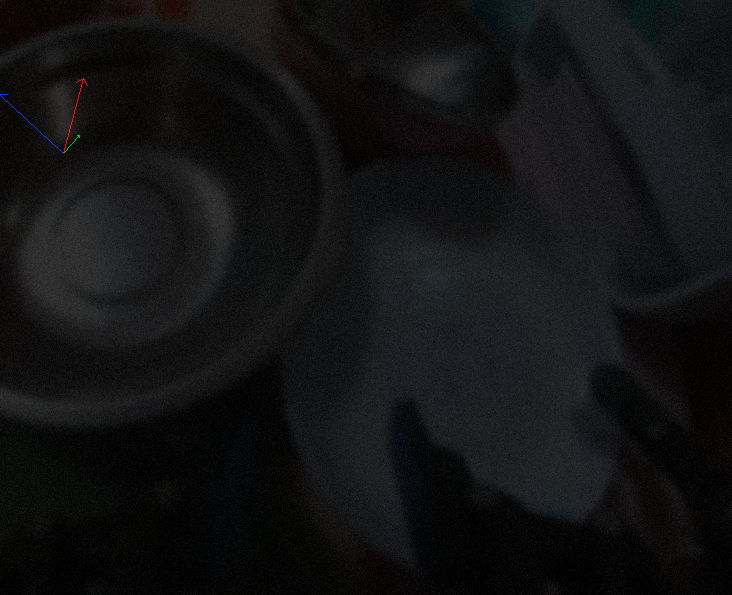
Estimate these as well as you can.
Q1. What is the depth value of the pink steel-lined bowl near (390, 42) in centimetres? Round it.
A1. Approximately 19 cm.

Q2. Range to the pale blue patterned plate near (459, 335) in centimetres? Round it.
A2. Approximately 18 cm.

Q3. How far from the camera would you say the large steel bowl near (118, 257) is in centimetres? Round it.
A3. Approximately 14 cm.

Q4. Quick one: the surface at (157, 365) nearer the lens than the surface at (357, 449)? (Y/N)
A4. Y.

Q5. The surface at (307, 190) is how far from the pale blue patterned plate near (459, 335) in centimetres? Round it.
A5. Approximately 9 cm.

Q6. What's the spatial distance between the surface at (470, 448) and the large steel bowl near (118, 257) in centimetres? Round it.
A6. Approximately 16 cm.

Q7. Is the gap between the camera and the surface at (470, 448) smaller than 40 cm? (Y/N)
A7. Y.

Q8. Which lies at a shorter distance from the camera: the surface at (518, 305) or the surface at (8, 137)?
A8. The surface at (8, 137).

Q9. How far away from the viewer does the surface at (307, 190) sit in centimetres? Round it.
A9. Approximately 13 cm.

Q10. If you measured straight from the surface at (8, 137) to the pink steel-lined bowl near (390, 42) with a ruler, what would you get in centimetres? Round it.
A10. Approximately 18 cm.

